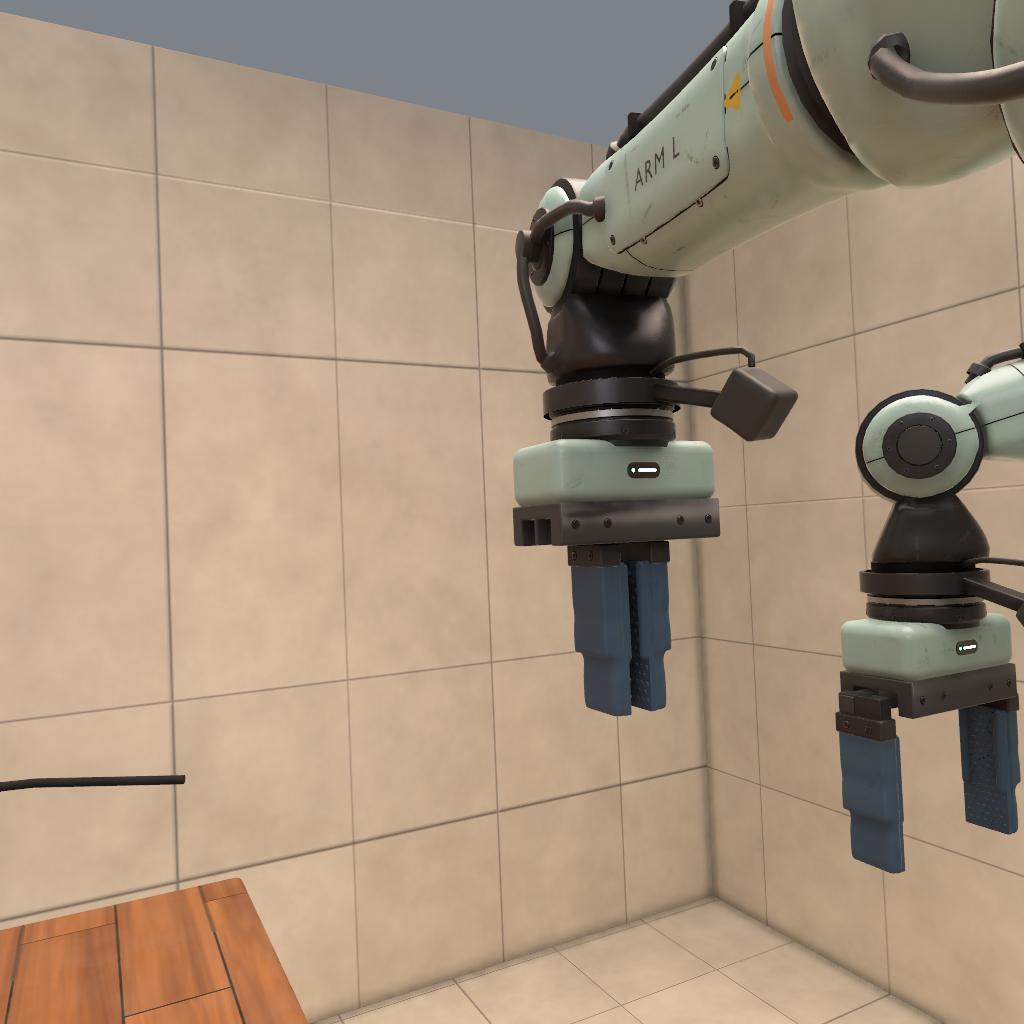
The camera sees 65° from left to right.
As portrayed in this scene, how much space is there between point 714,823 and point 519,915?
684 mm

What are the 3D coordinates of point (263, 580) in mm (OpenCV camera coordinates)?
(-590, 163, 1918)

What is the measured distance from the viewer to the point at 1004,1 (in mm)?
155

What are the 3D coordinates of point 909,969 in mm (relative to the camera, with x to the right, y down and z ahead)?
(933, 1074, 1898)

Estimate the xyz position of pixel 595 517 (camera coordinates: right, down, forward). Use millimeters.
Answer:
(39, 3, 379)

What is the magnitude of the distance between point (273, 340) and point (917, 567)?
5.759 feet

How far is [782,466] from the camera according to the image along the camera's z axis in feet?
7.242

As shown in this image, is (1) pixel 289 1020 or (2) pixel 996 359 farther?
(1) pixel 289 1020

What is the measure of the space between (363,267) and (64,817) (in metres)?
1.437

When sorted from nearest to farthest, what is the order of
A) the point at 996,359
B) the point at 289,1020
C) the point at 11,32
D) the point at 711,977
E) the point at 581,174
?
the point at 996,359, the point at 289,1020, the point at 11,32, the point at 711,977, the point at 581,174

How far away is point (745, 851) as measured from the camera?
2.369 metres

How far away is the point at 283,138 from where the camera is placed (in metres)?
1.987

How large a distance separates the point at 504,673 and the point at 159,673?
867 millimetres

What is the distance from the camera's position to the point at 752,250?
2.287 meters

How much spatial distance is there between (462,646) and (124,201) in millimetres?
1330

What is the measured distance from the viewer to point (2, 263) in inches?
66.95

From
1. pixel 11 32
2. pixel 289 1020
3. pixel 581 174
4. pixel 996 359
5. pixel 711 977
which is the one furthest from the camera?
pixel 581 174

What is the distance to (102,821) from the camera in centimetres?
174.0

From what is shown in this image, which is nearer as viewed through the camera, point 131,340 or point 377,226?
point 131,340

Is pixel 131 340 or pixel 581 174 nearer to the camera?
pixel 131 340

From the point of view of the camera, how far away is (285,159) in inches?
78.22

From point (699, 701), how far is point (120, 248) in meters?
2.001

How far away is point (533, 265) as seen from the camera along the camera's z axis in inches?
16.26
